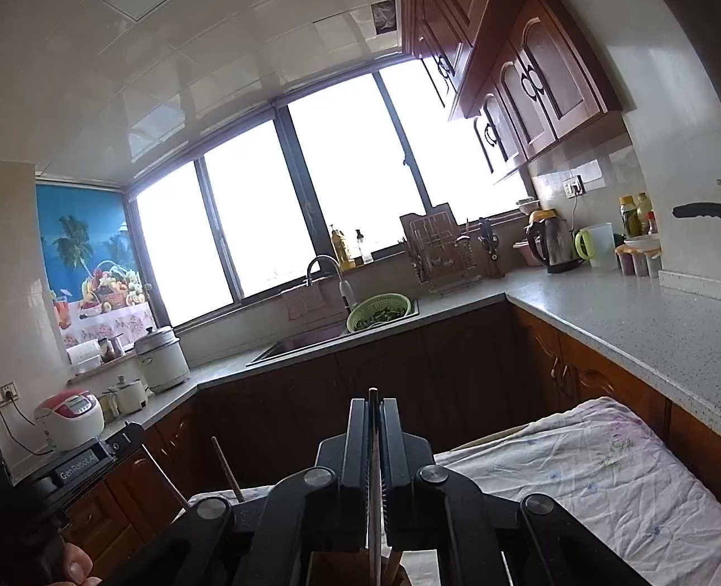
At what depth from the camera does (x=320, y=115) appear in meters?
2.00

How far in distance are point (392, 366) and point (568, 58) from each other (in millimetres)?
1223

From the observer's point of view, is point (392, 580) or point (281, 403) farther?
point (281, 403)

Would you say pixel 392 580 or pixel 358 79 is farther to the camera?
pixel 358 79

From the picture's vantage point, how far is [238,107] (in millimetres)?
1918

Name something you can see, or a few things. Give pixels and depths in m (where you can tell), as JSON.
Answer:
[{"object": "flowered white cloth", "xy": [614, 484], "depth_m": 0.267}, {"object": "chopstick", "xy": [225, 467]}]

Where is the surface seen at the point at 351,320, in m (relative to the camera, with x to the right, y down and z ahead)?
(-0.045, 0.131, 1.616)

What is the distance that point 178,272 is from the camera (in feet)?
7.35

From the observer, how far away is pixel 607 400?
0.43 meters

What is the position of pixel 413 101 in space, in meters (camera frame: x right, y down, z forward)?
(0.322, -1.205, 1.908)

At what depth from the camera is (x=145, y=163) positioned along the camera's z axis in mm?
2051

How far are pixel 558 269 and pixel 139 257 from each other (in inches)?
103.44

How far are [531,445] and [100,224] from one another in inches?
101.81

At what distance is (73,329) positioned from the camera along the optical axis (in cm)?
143.6

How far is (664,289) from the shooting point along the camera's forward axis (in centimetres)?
60.3

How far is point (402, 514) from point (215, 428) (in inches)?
66.44

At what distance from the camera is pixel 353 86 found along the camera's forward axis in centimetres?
194.2

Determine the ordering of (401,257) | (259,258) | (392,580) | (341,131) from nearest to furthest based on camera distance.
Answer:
(392,580) < (401,257) < (341,131) < (259,258)
